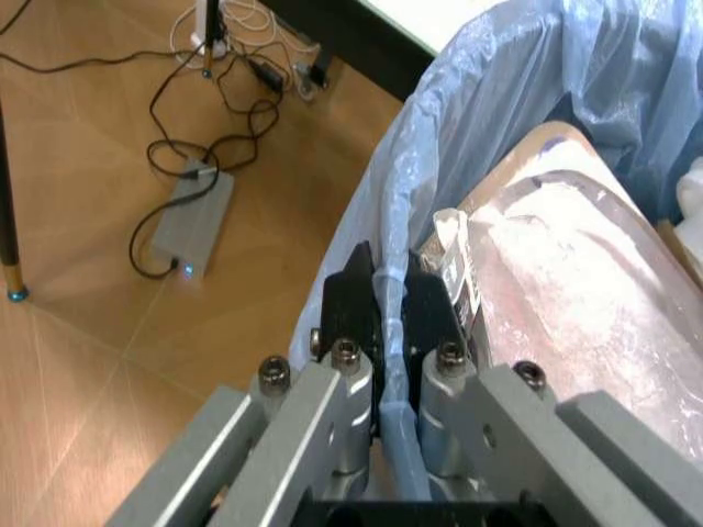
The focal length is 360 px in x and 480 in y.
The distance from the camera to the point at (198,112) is 45.7 in.
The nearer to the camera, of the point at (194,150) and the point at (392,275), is the point at (392,275).
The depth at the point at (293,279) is 41.0 in.
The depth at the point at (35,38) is 41.1 in.
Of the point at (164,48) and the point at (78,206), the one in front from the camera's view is the point at (78,206).
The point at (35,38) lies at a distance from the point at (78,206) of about 19.0 in.
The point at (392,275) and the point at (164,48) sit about 54.7 in from each other.
